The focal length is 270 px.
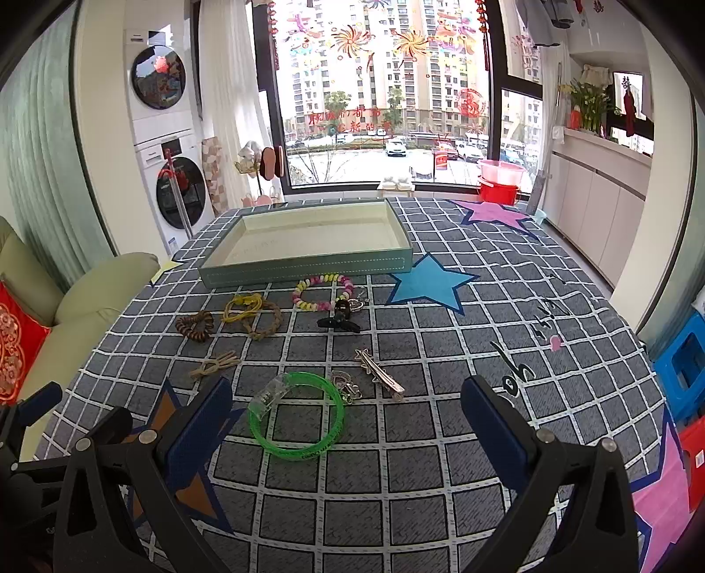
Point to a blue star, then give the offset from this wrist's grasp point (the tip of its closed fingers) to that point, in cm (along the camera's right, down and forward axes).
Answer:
(430, 284), offset (10.4, -5.6, 19.5)

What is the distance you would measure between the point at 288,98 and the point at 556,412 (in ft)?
7.78

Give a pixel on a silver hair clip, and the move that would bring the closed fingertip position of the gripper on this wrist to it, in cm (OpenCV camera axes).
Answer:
(380, 375), offset (2.8, 2.5, 8.8)

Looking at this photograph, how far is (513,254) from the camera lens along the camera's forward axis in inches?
14.54

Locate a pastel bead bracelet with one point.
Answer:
(324, 291)

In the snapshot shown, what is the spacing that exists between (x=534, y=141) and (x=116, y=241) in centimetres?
283.4

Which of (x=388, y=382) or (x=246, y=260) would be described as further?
(x=246, y=260)

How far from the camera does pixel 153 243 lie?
99.2cm

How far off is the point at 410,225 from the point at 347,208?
4.79 inches

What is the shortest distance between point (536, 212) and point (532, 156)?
51.2cm

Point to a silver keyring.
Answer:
(346,387)

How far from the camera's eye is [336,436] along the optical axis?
17.8 cm

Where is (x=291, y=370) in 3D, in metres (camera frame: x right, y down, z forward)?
(-0.048, 0.063, 0.237)

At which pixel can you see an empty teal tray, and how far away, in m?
(309, 269), 0.338 m

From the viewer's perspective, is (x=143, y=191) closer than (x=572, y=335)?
No

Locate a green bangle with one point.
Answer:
(296,419)

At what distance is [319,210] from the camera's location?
1.620 feet

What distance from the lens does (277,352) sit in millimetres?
255

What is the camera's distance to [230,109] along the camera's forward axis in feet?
5.07

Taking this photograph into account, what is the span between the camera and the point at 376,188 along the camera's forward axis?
205.4 centimetres

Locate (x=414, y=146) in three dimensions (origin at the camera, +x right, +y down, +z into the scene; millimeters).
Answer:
(553, -1232, 1865)

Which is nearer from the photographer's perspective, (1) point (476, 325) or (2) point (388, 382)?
(2) point (388, 382)

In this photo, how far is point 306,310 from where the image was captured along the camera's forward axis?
30.2 centimetres
